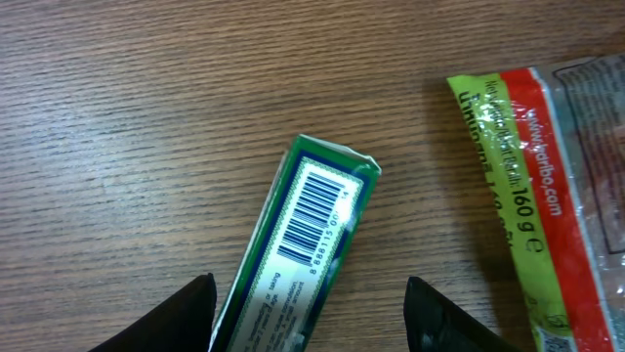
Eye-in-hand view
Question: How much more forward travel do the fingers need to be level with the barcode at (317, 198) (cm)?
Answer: 0.9 centimeters

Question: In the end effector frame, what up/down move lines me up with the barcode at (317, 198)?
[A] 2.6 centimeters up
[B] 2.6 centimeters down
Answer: A

